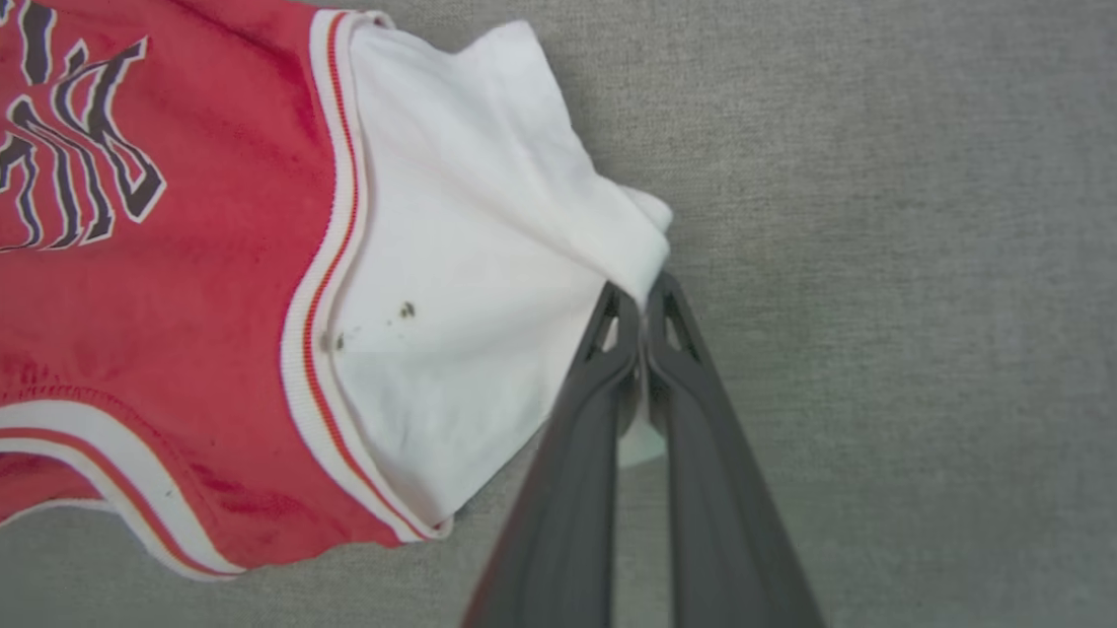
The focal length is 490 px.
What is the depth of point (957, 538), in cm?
13.1
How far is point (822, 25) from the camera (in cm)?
14.9
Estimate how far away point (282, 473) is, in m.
0.142
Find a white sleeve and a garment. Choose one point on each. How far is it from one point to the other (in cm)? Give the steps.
White sleeve: at (502, 228), depth ≈ 12.5 cm
Garment: at (187, 127), depth ≈ 16.2 cm
Gap in the image plane ≈ 12.4 cm
Depth gap = 16.2 − 12.5 = 3.7 cm
Total distance = √(gap in the image plane² + depth gap²) = √(12.4² + 3.7²) = 12.9 cm
